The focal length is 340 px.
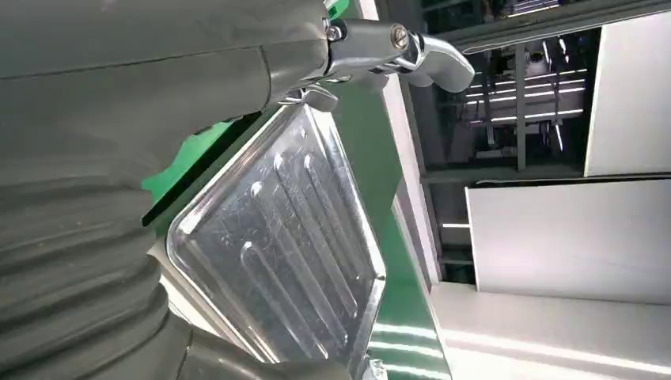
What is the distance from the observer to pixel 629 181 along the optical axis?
2.00 metres

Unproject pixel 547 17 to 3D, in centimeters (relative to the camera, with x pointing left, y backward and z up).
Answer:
(-114.3, -186.2, 96.9)

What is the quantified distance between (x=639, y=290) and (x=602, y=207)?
64.7 cm

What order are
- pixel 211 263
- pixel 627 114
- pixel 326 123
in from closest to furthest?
pixel 211 263 < pixel 326 123 < pixel 627 114

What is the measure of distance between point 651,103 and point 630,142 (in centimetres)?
22.5

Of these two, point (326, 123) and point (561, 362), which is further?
point (561, 362)

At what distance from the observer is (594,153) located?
2022mm

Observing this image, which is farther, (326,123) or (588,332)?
(588,332)

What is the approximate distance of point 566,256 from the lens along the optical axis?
231.5 cm

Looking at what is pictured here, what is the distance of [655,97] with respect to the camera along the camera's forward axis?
1781 mm

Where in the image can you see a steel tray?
[278,238]

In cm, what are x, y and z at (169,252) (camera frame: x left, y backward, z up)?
(9.3, -18.2, -3.3)

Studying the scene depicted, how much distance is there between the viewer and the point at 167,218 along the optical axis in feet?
0.62

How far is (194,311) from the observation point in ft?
0.66

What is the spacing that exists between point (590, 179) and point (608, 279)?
0.73 metres

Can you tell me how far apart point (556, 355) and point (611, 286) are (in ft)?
2.00

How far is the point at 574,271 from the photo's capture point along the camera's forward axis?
2330 millimetres

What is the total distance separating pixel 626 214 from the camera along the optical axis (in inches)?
81.25
